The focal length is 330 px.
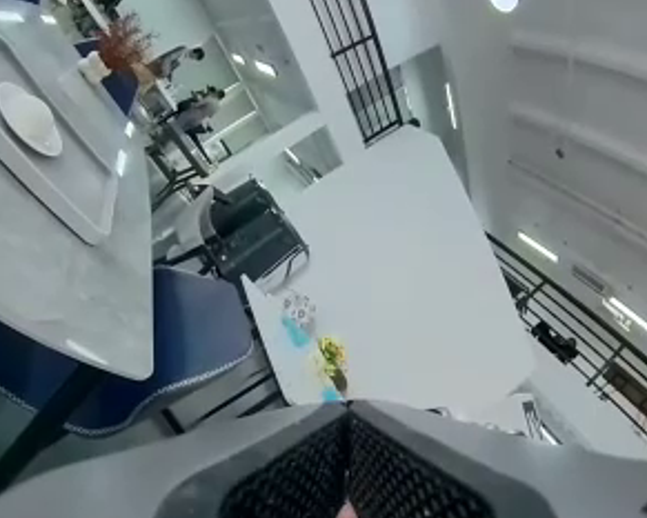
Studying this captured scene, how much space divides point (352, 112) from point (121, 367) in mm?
4930

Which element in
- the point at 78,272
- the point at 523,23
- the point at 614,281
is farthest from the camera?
the point at 614,281

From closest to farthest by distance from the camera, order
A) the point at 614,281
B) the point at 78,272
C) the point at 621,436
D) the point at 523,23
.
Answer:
1. the point at 78,272
2. the point at 621,436
3. the point at 523,23
4. the point at 614,281

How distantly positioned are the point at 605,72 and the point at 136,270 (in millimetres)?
5446

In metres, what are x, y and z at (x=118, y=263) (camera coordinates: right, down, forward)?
(-0.364, 0.012, 0.553)

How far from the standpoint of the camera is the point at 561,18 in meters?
3.269

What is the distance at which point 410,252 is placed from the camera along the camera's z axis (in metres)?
3.447

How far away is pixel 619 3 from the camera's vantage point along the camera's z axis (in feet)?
8.056

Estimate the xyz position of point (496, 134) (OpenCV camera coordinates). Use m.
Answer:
(3.180, -2.271, 5.461)

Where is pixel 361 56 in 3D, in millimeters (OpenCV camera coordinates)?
(520, -2896, 4293)

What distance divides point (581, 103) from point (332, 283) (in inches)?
176.65

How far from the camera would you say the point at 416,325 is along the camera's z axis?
2.947 m

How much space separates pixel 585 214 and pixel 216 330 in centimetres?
649.5

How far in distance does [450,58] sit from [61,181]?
215.20 inches

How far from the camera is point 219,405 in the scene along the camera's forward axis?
171.8 centimetres

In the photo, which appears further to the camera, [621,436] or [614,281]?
[614,281]

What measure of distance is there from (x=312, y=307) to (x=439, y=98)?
443.1 centimetres

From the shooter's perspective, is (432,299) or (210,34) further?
(210,34)

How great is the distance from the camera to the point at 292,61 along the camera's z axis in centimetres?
406.5

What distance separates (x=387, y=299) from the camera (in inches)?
126.40

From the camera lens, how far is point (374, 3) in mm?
3844

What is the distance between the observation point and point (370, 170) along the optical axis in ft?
14.778

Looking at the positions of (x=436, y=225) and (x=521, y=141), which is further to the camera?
(x=521, y=141)
